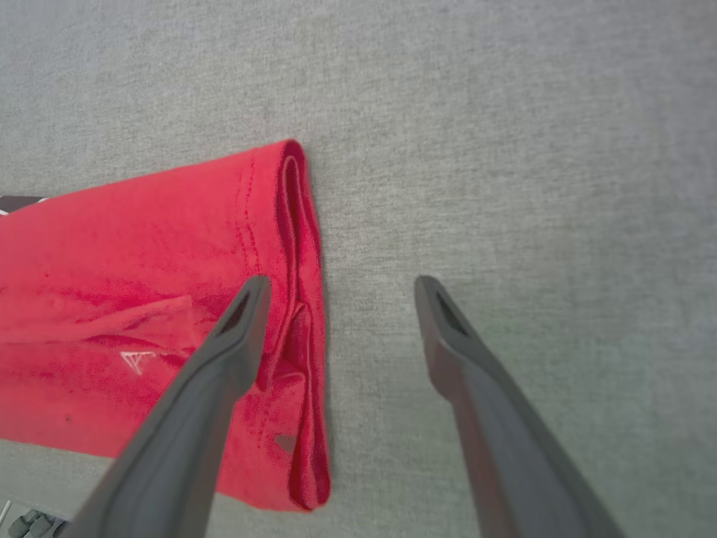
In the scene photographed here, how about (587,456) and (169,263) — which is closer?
(587,456)

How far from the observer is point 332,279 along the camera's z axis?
140mm

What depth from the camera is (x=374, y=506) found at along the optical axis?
0.133 m

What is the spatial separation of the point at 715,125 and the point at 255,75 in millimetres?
169

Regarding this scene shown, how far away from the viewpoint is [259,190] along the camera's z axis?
13.0cm

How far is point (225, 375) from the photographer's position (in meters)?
0.075

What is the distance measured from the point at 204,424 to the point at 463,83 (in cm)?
13.7

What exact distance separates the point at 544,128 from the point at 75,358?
0.228 m

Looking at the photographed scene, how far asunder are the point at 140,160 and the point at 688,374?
0.229 meters

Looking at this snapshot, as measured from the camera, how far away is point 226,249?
0.138 m

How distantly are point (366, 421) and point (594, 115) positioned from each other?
5.22 inches

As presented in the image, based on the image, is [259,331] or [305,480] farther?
[305,480]

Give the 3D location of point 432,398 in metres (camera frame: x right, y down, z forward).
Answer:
(0.025, 0.045, 0.129)

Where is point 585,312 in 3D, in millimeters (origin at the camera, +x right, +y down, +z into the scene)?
(73, 14, 120)

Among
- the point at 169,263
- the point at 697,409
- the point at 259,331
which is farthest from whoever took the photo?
the point at 169,263

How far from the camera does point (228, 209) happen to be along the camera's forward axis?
0.436 ft

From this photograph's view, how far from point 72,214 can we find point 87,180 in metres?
0.029

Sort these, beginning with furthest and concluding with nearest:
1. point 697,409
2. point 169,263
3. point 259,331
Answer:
point 169,263 → point 697,409 → point 259,331

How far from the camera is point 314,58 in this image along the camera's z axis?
151mm

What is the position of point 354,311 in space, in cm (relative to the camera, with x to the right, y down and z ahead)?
(-0.2, 1.6, 13.7)

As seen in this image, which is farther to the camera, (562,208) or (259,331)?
(562,208)

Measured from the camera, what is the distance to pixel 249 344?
0.084 meters

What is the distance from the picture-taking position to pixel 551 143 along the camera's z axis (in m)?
0.126
